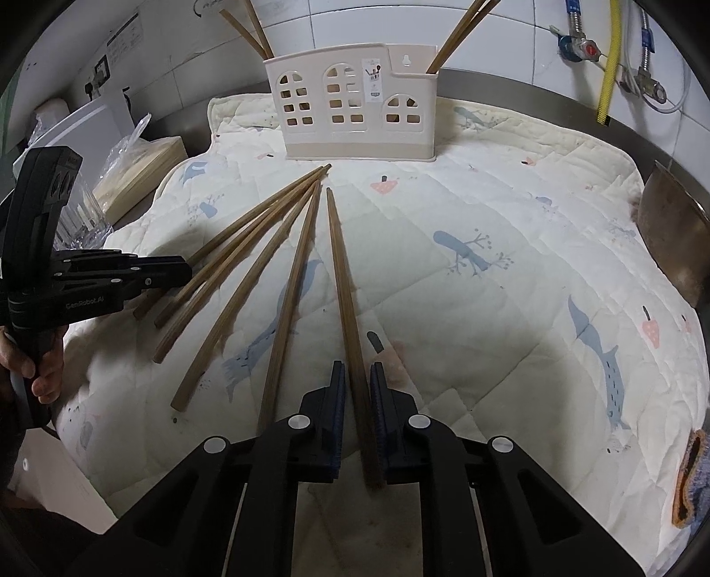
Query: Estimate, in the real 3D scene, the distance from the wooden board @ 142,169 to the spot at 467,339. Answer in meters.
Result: Estimated: 0.549 meters.
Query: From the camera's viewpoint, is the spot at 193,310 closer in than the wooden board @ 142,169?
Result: yep
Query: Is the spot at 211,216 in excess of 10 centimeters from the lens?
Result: yep
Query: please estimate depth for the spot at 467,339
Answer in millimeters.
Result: I'd say 134 millimeters.
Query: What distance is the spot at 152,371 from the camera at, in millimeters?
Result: Depth: 137 millimeters.
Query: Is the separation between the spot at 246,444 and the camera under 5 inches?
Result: yep
